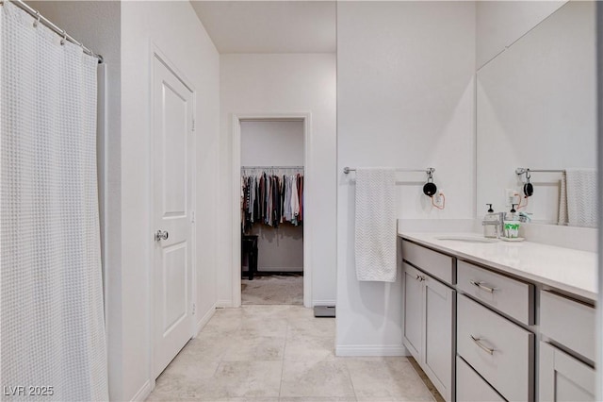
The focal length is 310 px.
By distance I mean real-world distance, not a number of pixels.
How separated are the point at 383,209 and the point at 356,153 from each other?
18.0 inches

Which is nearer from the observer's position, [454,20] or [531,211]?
[531,211]

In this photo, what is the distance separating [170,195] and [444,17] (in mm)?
2315

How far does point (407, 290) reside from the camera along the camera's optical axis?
2133 mm

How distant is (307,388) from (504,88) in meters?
2.22

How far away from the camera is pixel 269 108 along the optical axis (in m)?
3.31

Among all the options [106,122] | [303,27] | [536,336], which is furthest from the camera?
[303,27]

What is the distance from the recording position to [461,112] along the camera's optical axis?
2.27 meters

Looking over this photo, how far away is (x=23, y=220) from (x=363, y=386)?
187 centimetres

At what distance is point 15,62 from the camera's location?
3.52 feet

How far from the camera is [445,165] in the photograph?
2277 mm

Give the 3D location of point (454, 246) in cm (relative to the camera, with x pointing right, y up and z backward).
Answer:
(74, -22, -151)

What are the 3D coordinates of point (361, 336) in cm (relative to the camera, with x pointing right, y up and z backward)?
(43, -97, -226)

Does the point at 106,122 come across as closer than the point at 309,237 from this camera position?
Yes

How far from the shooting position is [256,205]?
4.86 metres

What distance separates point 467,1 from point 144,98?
2299 mm

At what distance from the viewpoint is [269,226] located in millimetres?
5234

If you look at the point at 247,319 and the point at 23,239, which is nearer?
the point at 23,239

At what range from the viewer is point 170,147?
2.14 metres

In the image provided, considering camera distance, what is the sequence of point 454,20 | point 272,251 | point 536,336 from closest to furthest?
1. point 536,336
2. point 454,20
3. point 272,251

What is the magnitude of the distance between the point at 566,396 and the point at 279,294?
3232 mm

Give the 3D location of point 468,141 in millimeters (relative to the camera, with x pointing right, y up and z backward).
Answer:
(1214, 434, -2273)

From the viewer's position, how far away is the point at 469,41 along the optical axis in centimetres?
226
